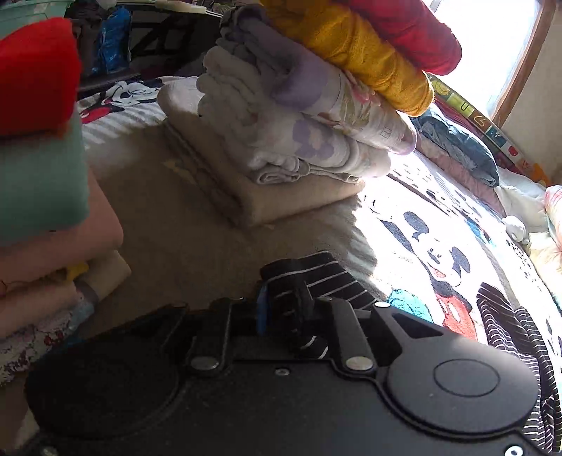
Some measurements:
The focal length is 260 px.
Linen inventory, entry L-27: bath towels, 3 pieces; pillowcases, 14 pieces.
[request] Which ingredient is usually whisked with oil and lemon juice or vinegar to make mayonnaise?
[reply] Egg yolk
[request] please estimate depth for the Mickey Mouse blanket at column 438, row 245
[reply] approximately 40.8 centimeters
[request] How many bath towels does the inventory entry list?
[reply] The entry lists 3 bath towels.
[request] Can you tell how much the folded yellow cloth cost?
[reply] No, I can't tell its price from the photo.
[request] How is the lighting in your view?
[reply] Bright light comes in from the upper right, while the gripper and the lower left are in shadow.
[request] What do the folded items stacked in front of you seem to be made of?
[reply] Soft fabric
